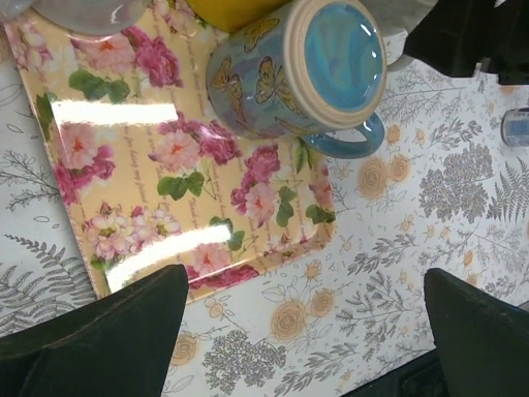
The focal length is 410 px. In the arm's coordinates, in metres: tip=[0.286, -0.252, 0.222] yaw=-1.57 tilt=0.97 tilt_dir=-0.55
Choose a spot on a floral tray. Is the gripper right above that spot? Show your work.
Floral tray: at (149, 170)
Where the gripper would land: (150, 229)
Error right in the picture ≈ 0.000 m
Error up in the picture ≈ 0.045 m
Picture right, in the arm's axes = (cos(yaw), sin(yaw)) = (cos(-1.57), sin(-1.57)) = (0.001, -1.000)
Picture up, in the arm's axes = (-sin(yaw), cos(yaw)) = (1.000, 0.001)
Move = error right * picture right + error up * picture up = 0.000 * (0.001, -1.000) + 0.045 * (1.000, 0.001) = (0.045, 0.000) m
Target = tip + move = (0.286, -0.252) + (0.045, 0.000) = (0.331, -0.252) m
Length of the move = sqrt(0.045^2 + 0.000^2) = 0.045 m
Lined up (within 0.02 m)? 0.045 >= 0.02, so no
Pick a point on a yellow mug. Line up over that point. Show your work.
Yellow mug: at (229, 0)
Where the gripper would land: (150, 229)
Error right in the picture ≈ 0.044 m
Error up in the picture ≈ 0.161 m
Picture right, in the arm's axes = (cos(yaw), sin(yaw)) = (cos(-1.57), sin(-1.57)) = (0.001, -1.000)
Picture up, in the arm's axes = (-sin(yaw), cos(yaw)) = (1.000, 0.001)
Move = error right * picture right + error up * picture up = 0.044 * (0.001, -1.000) + 0.161 * (1.000, 0.001) = (0.161, -0.044) m
Target = tip + move = (0.286, -0.252) + (0.161, -0.044) = (0.447, -0.296) m
Length of the move = sqrt(0.161^2 + (-0.044)^2) = 0.167 m
Lined up already (within 0.02 m)? 0.167 >= 0.02, so no
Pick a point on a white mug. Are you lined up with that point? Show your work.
White mug: at (400, 0)
Where the gripper would land: (150, 229)
Error right in the picture ≈ 0.174 m
Error up in the picture ≈ 0.182 m
Picture right, in the arm's axes = (cos(yaw), sin(yaw)) = (cos(-1.57), sin(-1.57)) = (0.001, -1.000)
Picture up, in the arm's axes = (-sin(yaw), cos(yaw)) = (1.000, 0.001)
Move = error right * picture right + error up * picture up = 0.174 * (0.001, -1.000) + 0.182 * (1.000, 0.001) = (0.182, -0.174) m
Target = tip + move = (0.286, -0.252) + (0.182, -0.174) = (0.468, -0.426) m
Length of the move = sqrt(0.182^2 + (-0.174)^2) = 0.252 m
Lined up (within 0.02 m)? 0.252 >= 0.02, so no
